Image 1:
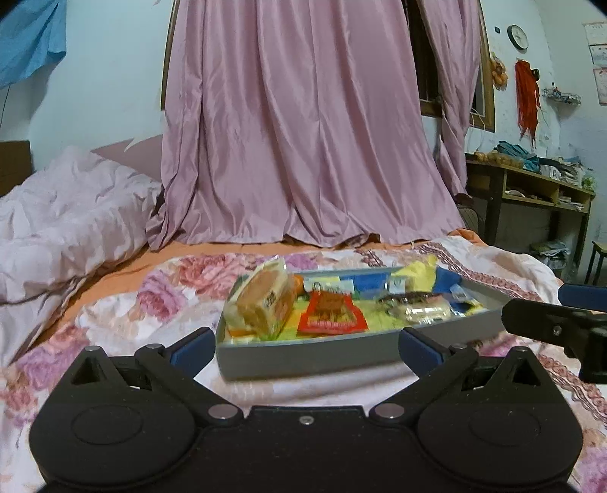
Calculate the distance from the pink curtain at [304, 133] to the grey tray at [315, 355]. 81.5 cm
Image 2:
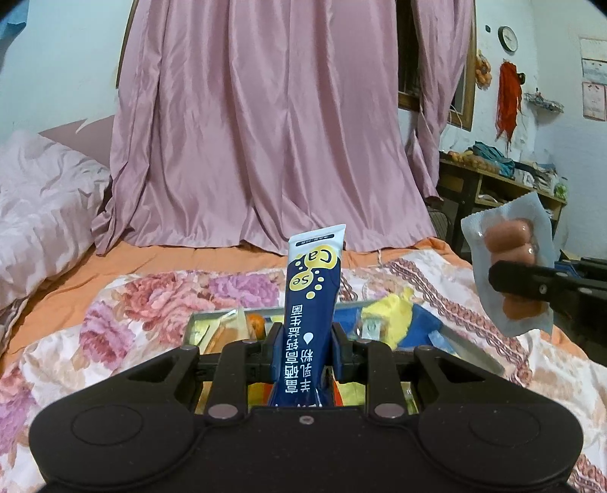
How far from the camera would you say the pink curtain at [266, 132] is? 75.9 cm
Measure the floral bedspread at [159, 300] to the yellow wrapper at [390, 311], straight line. 39.5 cm
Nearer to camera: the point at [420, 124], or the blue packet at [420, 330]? The blue packet at [420, 330]
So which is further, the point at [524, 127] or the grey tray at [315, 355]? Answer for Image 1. The point at [524, 127]
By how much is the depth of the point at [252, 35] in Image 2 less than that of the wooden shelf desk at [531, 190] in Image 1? 50.1 cm
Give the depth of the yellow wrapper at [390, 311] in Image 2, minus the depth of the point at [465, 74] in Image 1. -56.4 cm
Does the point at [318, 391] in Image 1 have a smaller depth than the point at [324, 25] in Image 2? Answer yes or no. Yes
